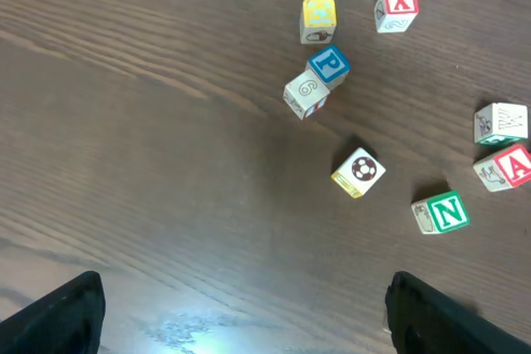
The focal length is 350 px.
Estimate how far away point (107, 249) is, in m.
0.326
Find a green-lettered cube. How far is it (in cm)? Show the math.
Position in the image: (439, 212)
Edge pixels: (435, 197), (447, 231)
Apparent size = √((447 - 435)² + (231 - 197)²) = 36 px
Actual size ≈ 3.0 cm
Depth = focal length × actual size / apparent size = 350 × 3.0 / 36 = 29.2 cm
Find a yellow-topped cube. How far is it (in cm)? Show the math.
Position in the image: (317, 17)
Edge pixels: (300, 21), (336, 21)
Apparent size = 336 - 300 = 36 px
Actual size ≈ 3.4 cm
Depth = focal length × actual size / apparent size = 350 × 3.4 / 36 = 33.1 cm
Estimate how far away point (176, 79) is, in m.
0.358
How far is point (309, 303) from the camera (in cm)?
30.9
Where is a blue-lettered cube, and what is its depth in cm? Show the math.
Position in the image: (329, 65)
Edge pixels: (317, 54), (343, 80)
Apparent size = √((343 - 317)² + (80 - 54)²) = 37 px
Actual size ≈ 3.4 cm
Depth = focal length × actual size / apparent size = 350 × 3.4 / 37 = 32.2 cm
